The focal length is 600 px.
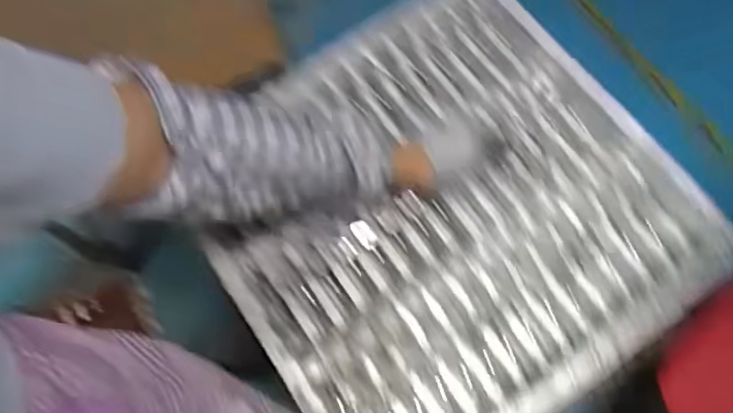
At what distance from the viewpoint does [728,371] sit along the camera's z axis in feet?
1.894

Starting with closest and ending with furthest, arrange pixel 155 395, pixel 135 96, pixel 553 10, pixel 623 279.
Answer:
1. pixel 135 96
2. pixel 155 395
3. pixel 623 279
4. pixel 553 10

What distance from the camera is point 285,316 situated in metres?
0.754

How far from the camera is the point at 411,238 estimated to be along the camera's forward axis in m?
0.744

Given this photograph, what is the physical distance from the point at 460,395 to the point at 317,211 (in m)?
0.282

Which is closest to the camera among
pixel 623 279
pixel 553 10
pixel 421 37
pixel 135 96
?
pixel 135 96

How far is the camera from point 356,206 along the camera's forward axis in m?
0.748

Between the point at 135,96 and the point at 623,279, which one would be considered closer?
the point at 135,96

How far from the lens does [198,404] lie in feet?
1.775

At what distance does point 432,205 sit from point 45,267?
796 millimetres

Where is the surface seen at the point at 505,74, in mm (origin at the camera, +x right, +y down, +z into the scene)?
(197, -186, 834)

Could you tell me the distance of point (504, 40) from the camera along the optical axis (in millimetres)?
852

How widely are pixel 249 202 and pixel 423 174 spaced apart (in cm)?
20.3

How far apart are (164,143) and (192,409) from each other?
0.793 feet

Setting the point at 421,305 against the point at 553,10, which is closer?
the point at 421,305

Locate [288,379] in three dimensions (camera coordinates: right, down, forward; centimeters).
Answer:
(-8.7, 19.9, 70.6)

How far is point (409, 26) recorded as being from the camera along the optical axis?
86.0cm

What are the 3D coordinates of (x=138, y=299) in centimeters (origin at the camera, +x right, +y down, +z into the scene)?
(-25.2, 10.4, 71.2)

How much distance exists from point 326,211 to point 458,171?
0.177 m

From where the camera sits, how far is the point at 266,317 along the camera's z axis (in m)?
0.745

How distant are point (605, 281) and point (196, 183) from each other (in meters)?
0.500

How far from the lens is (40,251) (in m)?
1.181

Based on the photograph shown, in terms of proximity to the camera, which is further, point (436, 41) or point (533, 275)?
point (436, 41)
